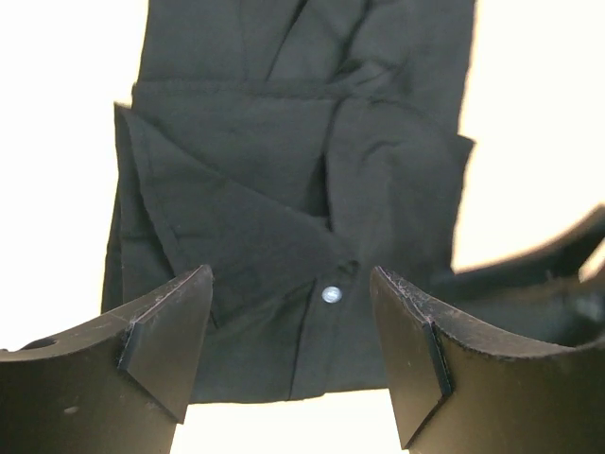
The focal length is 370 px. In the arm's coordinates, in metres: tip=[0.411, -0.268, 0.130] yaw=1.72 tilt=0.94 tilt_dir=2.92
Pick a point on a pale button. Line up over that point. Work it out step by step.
Pale button: at (331, 294)
Where the gripper would land: (229, 253)
Offset right in the picture ≈ 0.073 m
Offset up in the picture ≈ -0.033 m
Picture right, in the arm's axes = (cos(yaw), sin(yaw)) = (cos(1.72), sin(1.72)) = (-0.149, 0.989)
Picture up, in the arm's axes = (-sin(yaw), cos(yaw)) = (-0.989, -0.149)
Move = offset right × picture right + offset up × picture up = 0.073 × (-0.149, 0.989) + (-0.033) × (-0.989, -0.149) = (0.022, 0.077) m
Goal = tip + move = (0.411, -0.268) + (0.022, 0.077) = (0.433, -0.191) m
Length of the move = √(0.022² + 0.077²) = 0.080 m
Lined up before the move (within 0.02 m)? 0.080 ≥ 0.02, so no
